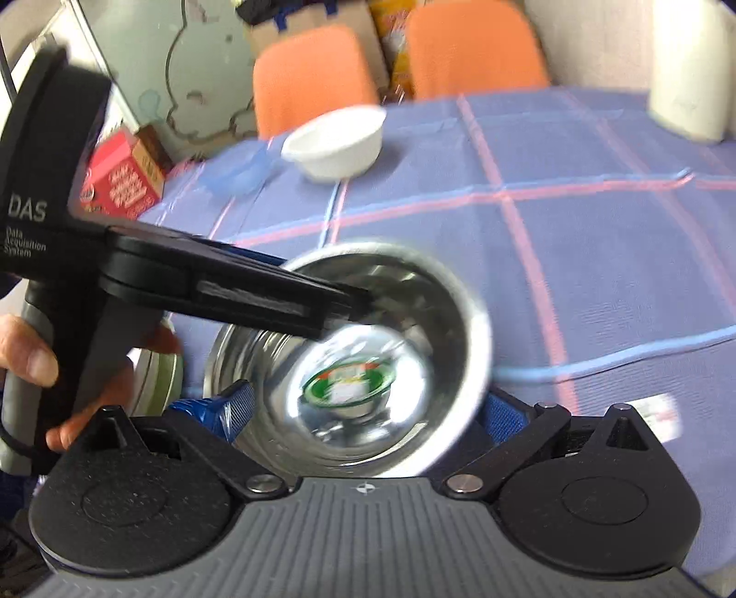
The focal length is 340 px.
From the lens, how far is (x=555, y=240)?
0.207m

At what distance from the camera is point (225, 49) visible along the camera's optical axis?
3.521 ft

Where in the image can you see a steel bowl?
(368, 349)

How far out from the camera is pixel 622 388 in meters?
0.133

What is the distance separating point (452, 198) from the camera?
0.872ft

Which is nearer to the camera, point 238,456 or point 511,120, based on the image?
point 238,456

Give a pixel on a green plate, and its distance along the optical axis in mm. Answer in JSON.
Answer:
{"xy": [155, 376], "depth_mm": 194}

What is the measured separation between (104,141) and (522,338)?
654 millimetres

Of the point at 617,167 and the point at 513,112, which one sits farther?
the point at 513,112

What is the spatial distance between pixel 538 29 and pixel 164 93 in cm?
162.4

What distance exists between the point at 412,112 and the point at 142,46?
5.093 feet

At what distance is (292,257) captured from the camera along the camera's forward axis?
272 mm

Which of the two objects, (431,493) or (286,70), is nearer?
(431,493)

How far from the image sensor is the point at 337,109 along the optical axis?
793 mm

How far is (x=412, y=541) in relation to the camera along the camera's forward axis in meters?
0.042

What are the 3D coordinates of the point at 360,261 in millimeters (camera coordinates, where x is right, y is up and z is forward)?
(-4, 16, 155)

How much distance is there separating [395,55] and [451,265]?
1101 millimetres

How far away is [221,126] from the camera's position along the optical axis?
1.374m

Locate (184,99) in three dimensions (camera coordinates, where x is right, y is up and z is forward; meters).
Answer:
(-0.874, 0.940, 1.247)
